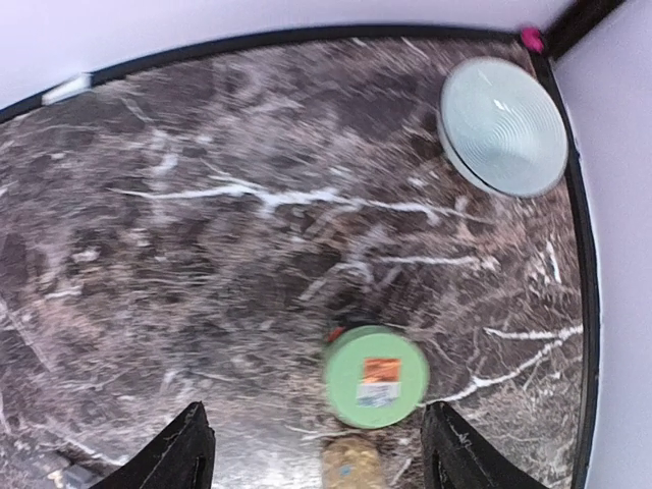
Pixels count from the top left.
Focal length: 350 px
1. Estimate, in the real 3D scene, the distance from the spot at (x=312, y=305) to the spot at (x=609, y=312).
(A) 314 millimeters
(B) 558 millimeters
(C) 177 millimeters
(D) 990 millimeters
(A) 314 millimeters
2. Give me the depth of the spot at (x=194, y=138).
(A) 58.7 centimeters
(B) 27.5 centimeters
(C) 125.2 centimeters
(B) 27.5 centimeters
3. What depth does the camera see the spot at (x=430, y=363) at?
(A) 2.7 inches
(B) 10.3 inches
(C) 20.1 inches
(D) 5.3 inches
(B) 10.3 inches
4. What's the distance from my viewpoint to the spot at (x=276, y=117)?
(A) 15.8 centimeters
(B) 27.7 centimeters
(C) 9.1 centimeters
(B) 27.7 centimeters
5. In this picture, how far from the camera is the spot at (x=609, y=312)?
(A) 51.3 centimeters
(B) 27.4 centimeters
(B) 27.4 centimeters
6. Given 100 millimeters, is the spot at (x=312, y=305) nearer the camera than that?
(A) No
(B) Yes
(A) No
